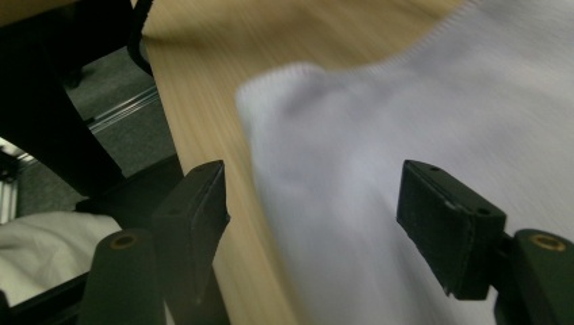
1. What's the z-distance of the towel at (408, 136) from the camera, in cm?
~15.7 cm
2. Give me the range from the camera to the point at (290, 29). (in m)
~0.225 m
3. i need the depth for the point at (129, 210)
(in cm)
~27.2 cm
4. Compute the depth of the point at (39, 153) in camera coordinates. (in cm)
~36.1 cm
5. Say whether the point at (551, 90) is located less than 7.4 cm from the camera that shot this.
nope
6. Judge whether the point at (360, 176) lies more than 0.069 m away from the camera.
yep
